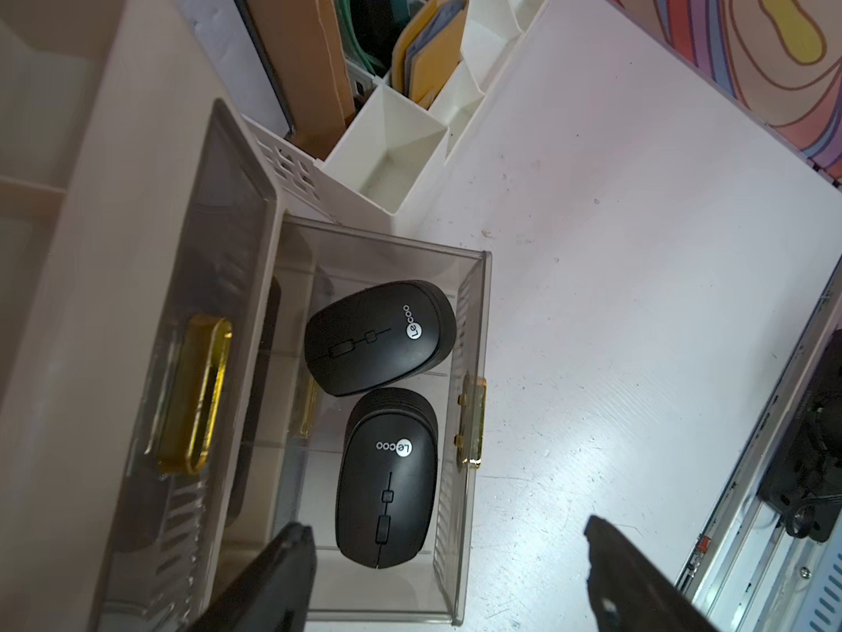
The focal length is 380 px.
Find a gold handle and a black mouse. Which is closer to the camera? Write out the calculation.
Gold handle: at (206, 345), depth ≈ 13.1 cm
Black mouse: at (389, 448), depth ≈ 23.1 cm
Depths: 13.1 < 23.1
Closer to the camera: gold handle
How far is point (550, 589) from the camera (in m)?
0.326
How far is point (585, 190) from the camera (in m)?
0.397
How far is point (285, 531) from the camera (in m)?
0.092
